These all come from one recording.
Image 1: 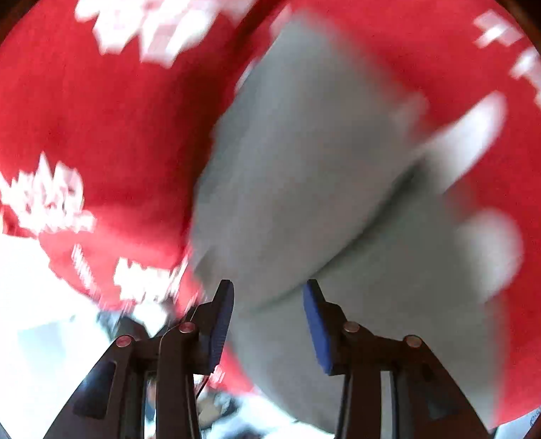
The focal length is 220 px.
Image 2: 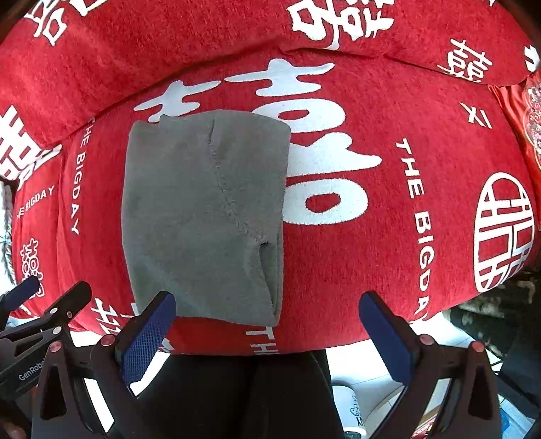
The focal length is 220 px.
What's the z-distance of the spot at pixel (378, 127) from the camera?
30.2 centimeters
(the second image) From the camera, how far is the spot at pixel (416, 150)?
29.9 centimeters
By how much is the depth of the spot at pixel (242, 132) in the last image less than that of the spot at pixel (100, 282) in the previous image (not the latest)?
32.7 centimeters
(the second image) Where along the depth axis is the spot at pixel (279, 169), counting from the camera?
26.3 centimeters
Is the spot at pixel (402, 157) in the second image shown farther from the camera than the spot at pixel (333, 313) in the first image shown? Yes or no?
yes
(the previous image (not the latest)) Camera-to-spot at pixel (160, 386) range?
4.4 centimeters
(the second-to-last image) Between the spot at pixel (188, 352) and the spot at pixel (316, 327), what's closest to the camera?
the spot at pixel (188, 352)
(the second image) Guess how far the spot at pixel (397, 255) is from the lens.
28.4 centimeters
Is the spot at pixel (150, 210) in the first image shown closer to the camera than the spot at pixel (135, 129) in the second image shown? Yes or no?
no
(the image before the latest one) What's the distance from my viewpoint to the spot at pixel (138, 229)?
41.1 centimeters
